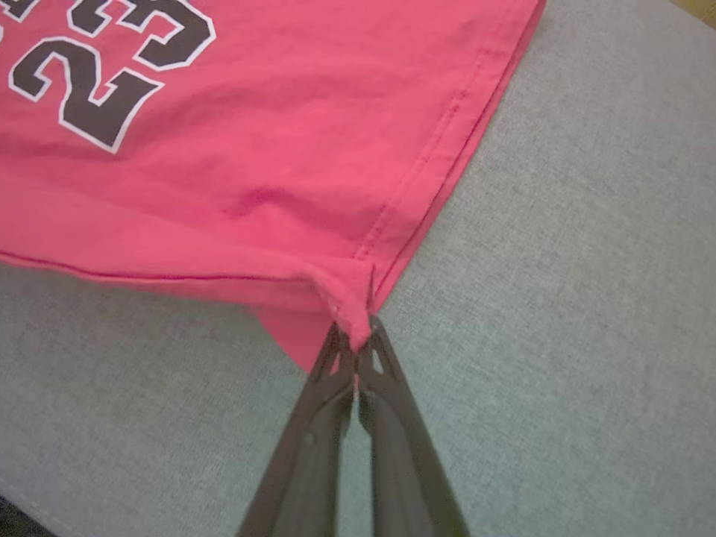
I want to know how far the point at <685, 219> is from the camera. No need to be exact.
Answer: 20 centimeters or so.
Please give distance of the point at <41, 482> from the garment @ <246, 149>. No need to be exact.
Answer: Around 18 centimeters.
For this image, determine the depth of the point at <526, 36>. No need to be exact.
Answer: It's 22 centimeters away.
